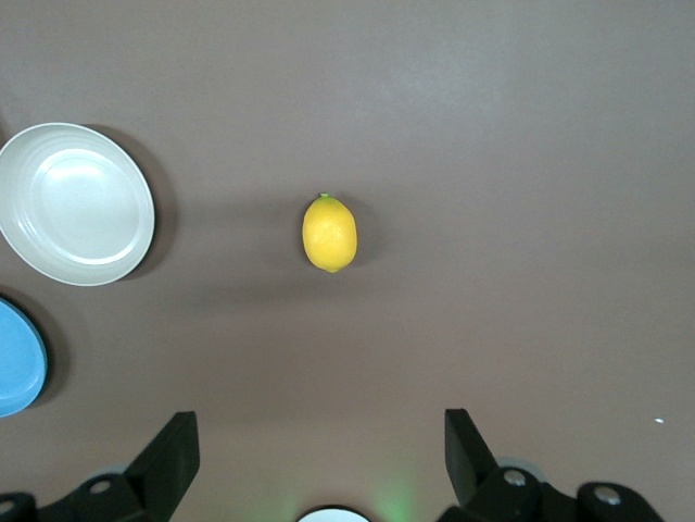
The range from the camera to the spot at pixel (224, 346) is 58 cm.
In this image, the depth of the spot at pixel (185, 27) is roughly 47 cm.
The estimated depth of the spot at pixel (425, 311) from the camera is 56 cm.
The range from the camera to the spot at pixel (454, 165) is 50 cm.
